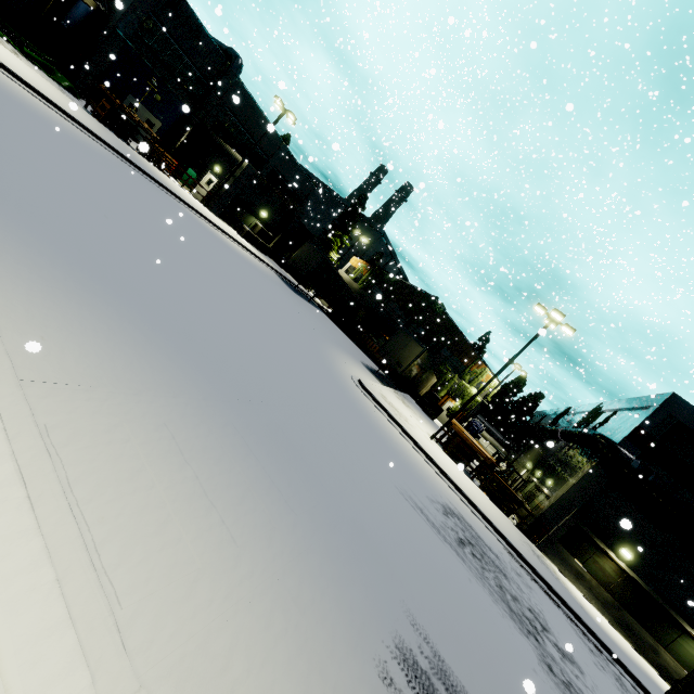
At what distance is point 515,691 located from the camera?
6000mm

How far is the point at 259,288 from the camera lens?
18.6m

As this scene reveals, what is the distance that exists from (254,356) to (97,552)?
6.81 meters

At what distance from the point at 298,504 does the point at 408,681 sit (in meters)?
2.54

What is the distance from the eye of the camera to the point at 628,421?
21016mm

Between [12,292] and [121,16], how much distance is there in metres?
30.6

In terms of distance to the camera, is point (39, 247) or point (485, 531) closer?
point (39, 247)

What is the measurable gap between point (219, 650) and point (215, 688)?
10.2 inches

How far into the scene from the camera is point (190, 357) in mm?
6652

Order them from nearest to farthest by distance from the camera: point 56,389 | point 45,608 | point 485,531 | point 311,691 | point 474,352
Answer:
1. point 45,608
2. point 311,691
3. point 56,389
4. point 485,531
5. point 474,352

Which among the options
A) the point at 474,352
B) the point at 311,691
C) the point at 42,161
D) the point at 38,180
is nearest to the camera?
the point at 311,691

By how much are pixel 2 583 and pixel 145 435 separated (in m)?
2.24

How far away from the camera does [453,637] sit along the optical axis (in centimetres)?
588

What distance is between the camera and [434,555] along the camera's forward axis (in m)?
7.99

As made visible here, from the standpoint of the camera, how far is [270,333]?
12.8 meters

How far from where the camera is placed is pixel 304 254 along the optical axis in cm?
3089

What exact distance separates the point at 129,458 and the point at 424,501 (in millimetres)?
9170

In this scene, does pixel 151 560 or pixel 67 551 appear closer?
pixel 67 551

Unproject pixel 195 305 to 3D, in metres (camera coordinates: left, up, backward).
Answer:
(4.00, 1.10, -9.18)

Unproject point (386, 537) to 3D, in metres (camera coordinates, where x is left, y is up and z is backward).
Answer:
(-0.79, -3.79, -6.91)

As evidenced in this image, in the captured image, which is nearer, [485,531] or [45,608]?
[45,608]

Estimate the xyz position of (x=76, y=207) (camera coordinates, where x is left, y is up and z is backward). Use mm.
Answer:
(6457, 3325, -8281)

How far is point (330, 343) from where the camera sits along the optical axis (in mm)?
22609
